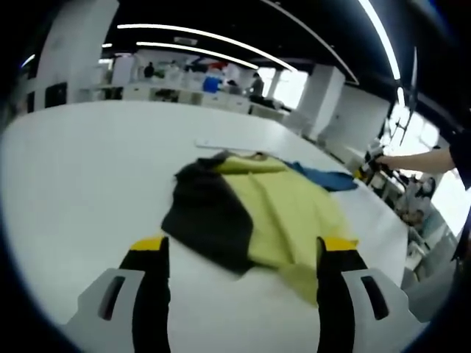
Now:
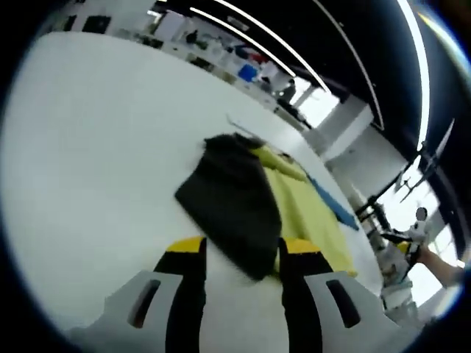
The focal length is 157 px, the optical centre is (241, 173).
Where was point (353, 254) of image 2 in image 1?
[359, 219]
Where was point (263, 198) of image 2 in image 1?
[230, 206]
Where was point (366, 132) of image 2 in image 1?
[344, 93]
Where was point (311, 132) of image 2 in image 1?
[292, 114]
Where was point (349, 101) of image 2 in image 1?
[317, 70]
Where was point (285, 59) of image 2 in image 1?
[242, 56]
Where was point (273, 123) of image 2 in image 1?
[246, 126]
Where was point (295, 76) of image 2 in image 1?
[258, 68]
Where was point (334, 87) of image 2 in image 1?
[298, 63]
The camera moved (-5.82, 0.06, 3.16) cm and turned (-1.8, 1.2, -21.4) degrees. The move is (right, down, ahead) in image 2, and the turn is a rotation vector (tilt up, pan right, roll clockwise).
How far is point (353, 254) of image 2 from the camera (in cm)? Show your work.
In image 1: (359, 219)
Lens distortion: too large to triangulate
Depth by eye ≈ 30.2 cm
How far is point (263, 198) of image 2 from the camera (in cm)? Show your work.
In image 1: (230, 206)
Lens distortion: small
Corrected for the turn = (230, 206) rotated by (1.8, -1.2, 21.4) degrees = (216, 194)
Disparity in x = 216 - 263 = -47 px
Pixels from centre = 216 - 241 = -25 px
Depth = (focal length × move right - pixels from centre × move ahead) / disparity = (157 × (-5.82) - (-25) × 3.16) / (-47) = (-913.74 - (-79)) / (-47) = -834.74 / (-47) = 17.8 cm
